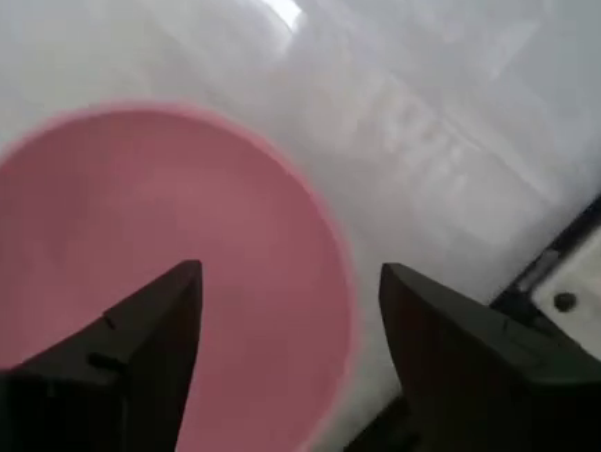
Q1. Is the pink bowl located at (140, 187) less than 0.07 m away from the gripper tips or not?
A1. No

